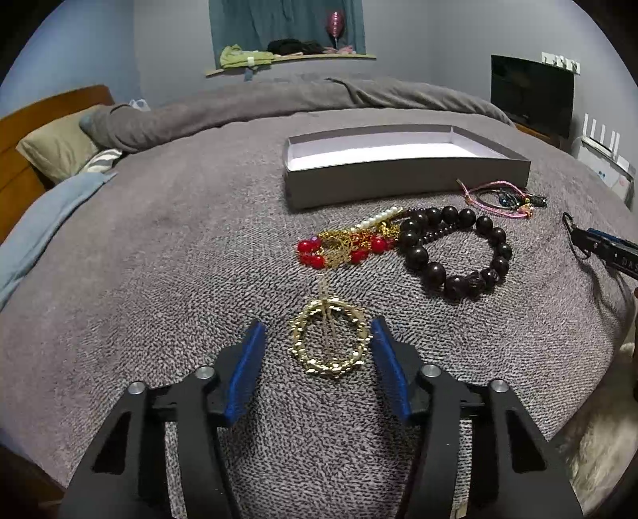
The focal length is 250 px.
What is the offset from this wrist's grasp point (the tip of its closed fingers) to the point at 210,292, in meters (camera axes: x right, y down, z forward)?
(-0.062, -0.019, 0.001)

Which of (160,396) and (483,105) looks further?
(483,105)

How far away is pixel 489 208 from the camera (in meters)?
0.18

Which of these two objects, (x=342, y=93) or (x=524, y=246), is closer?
(x=524, y=246)

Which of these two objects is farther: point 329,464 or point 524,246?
point 524,246

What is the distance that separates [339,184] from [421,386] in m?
0.17

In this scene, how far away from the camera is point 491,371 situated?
10.3 centimetres

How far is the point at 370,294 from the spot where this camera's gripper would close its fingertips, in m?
0.03

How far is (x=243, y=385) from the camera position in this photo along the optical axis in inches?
3.01

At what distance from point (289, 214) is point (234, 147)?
352 mm

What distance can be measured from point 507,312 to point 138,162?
890mm

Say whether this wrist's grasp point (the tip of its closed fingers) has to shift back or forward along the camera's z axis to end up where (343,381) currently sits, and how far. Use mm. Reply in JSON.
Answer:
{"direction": "back", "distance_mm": 21}

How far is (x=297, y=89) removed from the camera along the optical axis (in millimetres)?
706

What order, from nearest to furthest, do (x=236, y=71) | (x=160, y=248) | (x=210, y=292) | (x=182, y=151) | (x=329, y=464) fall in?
(x=329, y=464)
(x=210, y=292)
(x=160, y=248)
(x=182, y=151)
(x=236, y=71)

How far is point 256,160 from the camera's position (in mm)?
360

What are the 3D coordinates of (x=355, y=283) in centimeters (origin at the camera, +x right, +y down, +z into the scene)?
(2.0, 1.1, 13.5)

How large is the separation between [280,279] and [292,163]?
24.9 centimetres

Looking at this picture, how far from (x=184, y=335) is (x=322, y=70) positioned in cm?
250.9

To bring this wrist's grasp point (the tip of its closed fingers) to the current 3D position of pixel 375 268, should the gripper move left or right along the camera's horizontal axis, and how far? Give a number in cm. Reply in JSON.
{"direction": "right", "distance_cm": 3.3}

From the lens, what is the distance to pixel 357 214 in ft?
0.63

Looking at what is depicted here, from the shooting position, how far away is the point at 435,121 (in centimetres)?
55.5

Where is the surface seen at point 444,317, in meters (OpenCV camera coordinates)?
(0.070, 0.030, 0.122)

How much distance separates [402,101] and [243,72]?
1.77 m

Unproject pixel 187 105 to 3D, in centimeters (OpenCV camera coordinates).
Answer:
(-53.2, -64.1, 73.6)

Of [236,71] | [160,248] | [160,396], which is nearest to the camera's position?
[160,396]

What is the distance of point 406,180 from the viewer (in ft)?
0.66

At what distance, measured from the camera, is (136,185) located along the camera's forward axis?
15.35 inches
